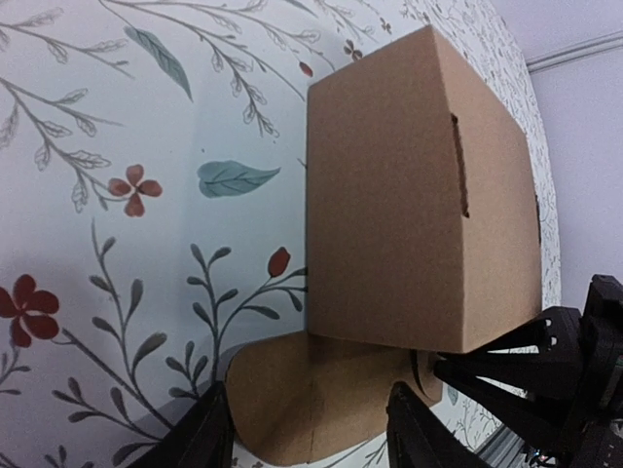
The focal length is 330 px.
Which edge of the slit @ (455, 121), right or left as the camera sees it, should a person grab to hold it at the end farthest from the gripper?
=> Right
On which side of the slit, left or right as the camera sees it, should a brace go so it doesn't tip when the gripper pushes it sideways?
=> Right
